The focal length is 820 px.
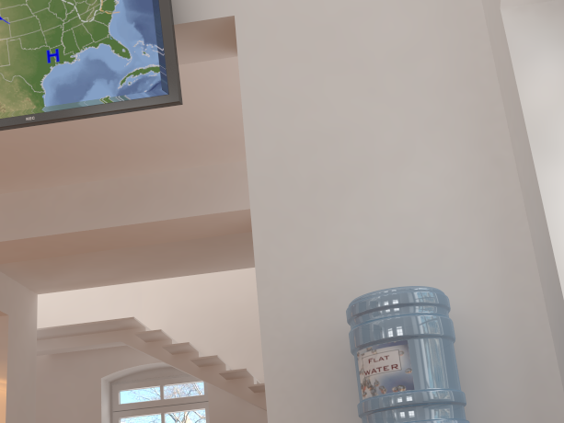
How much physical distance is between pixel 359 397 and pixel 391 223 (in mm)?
797

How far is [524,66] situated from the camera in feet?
10.5

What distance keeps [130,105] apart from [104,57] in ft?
0.84

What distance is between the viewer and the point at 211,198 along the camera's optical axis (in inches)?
243

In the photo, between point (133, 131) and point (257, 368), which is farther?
point (257, 368)

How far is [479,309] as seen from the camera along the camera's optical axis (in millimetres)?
3186

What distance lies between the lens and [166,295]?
33.2 ft

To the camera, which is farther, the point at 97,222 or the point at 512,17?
the point at 97,222

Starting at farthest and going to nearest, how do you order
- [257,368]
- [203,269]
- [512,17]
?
[257,368]
[203,269]
[512,17]

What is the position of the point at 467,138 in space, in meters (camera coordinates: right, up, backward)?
(0.78, 0.31, -3.44)

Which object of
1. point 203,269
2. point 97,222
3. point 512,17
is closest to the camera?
point 512,17

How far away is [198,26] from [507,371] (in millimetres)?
2087

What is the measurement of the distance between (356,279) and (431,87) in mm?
918

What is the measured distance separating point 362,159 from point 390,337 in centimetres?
97

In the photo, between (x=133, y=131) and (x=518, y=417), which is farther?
(x=133, y=131)

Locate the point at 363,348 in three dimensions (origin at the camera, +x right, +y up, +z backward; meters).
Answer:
(0.28, -0.47, -2.82)

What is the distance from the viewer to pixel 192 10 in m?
3.85

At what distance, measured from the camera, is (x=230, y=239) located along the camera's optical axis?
26.0ft

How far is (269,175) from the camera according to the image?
3502 mm

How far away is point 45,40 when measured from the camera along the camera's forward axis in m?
3.71

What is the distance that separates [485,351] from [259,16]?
71.6 inches

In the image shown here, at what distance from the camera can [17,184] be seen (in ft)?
20.6

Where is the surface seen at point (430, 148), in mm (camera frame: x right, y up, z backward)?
(626, 266, -3449)
